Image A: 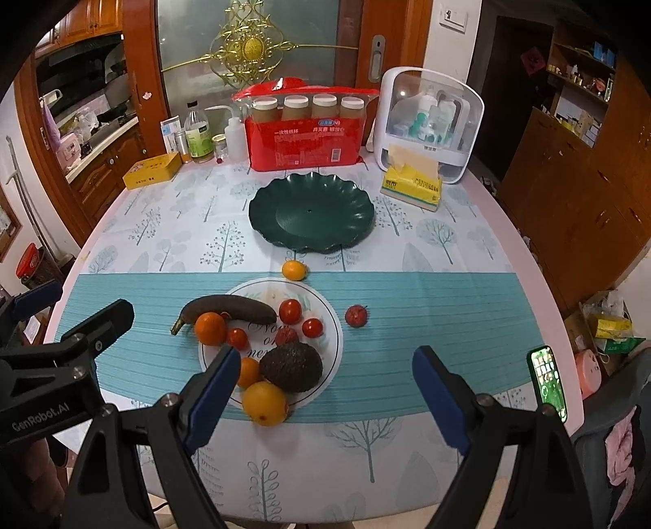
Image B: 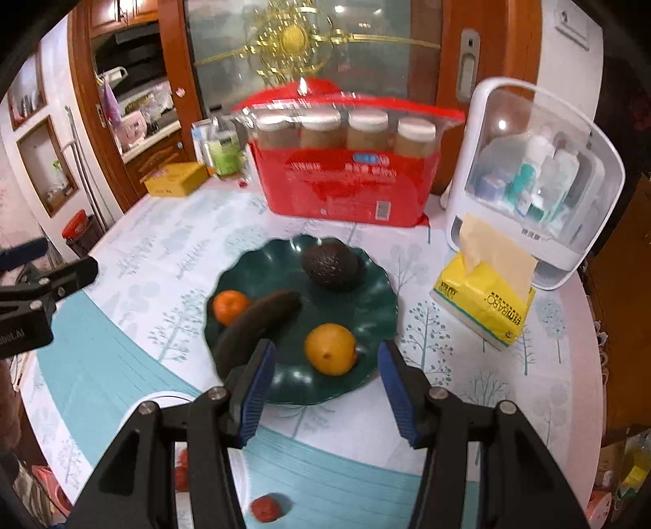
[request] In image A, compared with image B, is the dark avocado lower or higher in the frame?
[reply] Lower.
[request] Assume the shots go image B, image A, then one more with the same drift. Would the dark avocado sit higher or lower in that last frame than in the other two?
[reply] Lower.
